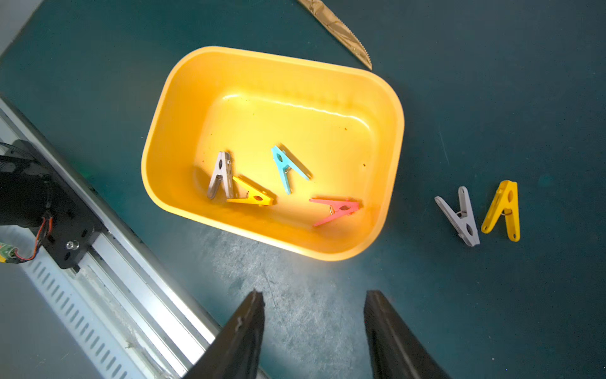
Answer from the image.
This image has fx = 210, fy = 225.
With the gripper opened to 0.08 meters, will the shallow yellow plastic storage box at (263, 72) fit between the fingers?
no
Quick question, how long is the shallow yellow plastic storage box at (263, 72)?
0.251 meters
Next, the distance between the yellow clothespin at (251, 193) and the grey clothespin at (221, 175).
0.047 meters
